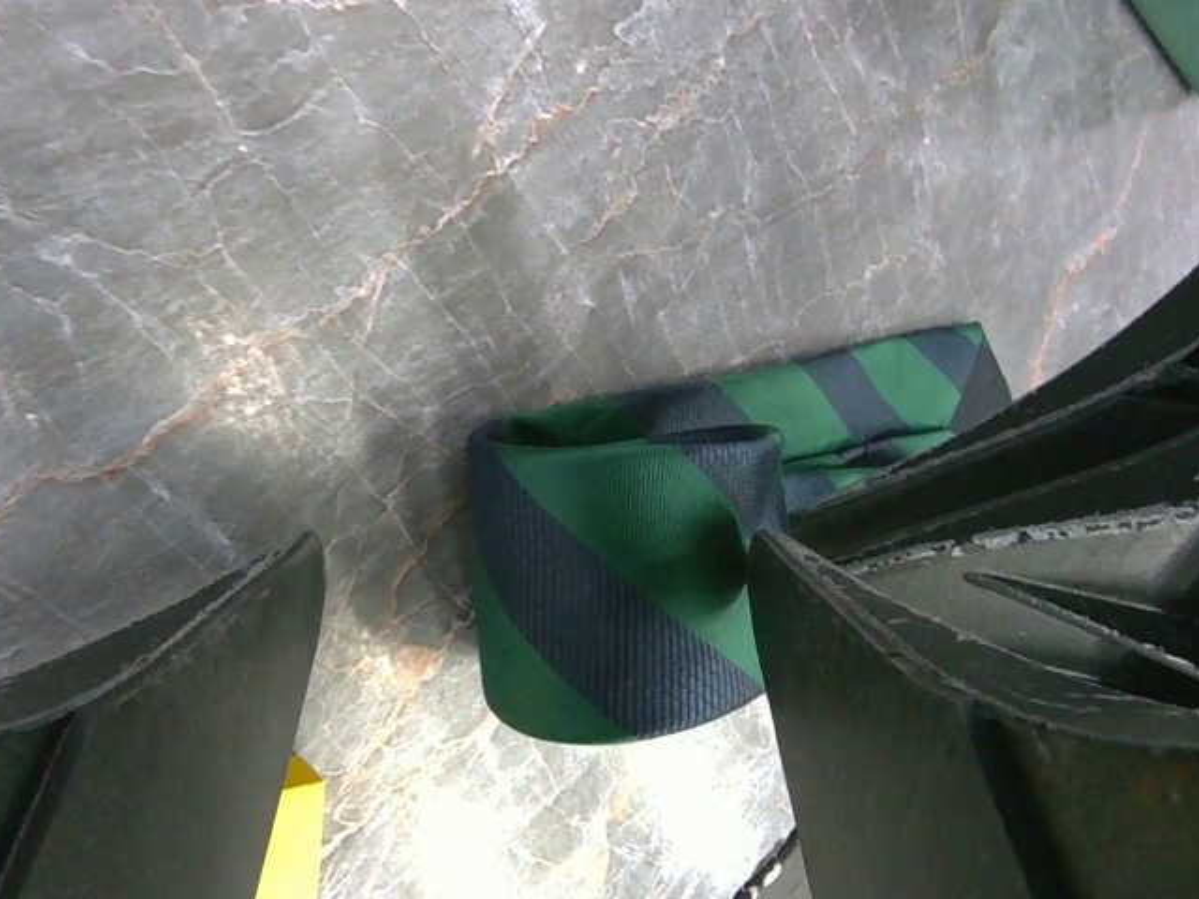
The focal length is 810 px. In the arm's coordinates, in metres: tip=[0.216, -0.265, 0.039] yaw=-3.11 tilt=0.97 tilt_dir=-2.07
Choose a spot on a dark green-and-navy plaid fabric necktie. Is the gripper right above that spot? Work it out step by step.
Dark green-and-navy plaid fabric necktie: at (628, 486)
Where the gripper would land: (534, 553)
Error right in the image ≈ 0.006 m
Error up in the image ≈ 0.014 m
Image right, in the arm's axes = (cos(yaw), sin(yaw)) = (cos(-3.11), sin(-3.11)) = (-1.000, -0.032)
Image up, in the arm's axes = (-sin(yaw), cos(yaw)) = (0.032, -1.000)
Move = error right * image right + error up * image up = 0.006 * (-1.000, -0.032) + 0.014 * (0.032, -1.000) = (-0.006, -0.014) m
Target = tip + move = (0.216, -0.265) + (-0.006, -0.014) = (0.210, -0.279) m
Distance to move = sqrt((-0.006)^2 + (-0.014)^2) = 0.015 m
Lined up (within 0.02 m)? 0.015 < 0.02, so yes
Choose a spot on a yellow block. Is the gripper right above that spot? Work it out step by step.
Yellow block: at (296, 853)
Where the gripper would land: (534, 553)
Error right in the image ≈ -0.040 m
Error up in the image ≈ -0.054 m
Image right, in the arm's axes = (cos(yaw), sin(yaw)) = (cos(-3.11), sin(-3.11)) = (-1.000, -0.032)
Image up, in the arm's axes = (-sin(yaw), cos(yaw)) = (0.032, -1.000)
Move = error right * image right + error up * image up = -0.040 * (-1.000, -0.032) + (-0.054) * (0.032, -1.000) = (0.038, 0.055) m
Target = tip + move = (0.216, -0.265) + (0.038, 0.055) = (0.254, -0.210) m
Distance to move = sqrt(0.038^2 + 0.055^2) = 0.067 m
Lined up (within 0.02 m)? 0.067 >= 0.02, so no
